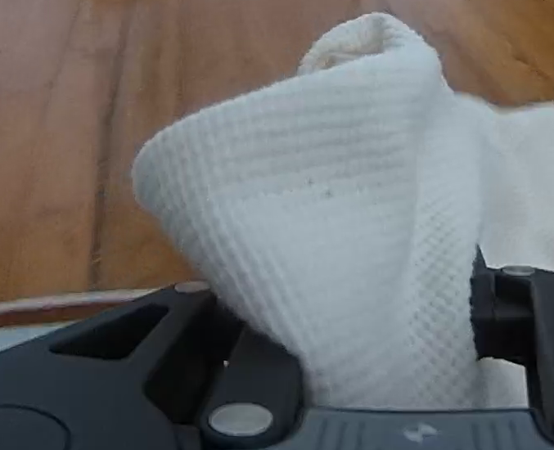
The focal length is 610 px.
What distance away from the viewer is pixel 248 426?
0.07m

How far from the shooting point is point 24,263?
1.503 feet

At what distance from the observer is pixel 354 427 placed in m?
0.07

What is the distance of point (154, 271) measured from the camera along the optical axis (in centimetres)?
46.1

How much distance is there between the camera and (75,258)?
466 millimetres

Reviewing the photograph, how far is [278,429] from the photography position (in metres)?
0.07

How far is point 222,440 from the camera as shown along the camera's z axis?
0.225 feet

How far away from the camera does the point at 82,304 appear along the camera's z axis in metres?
0.43
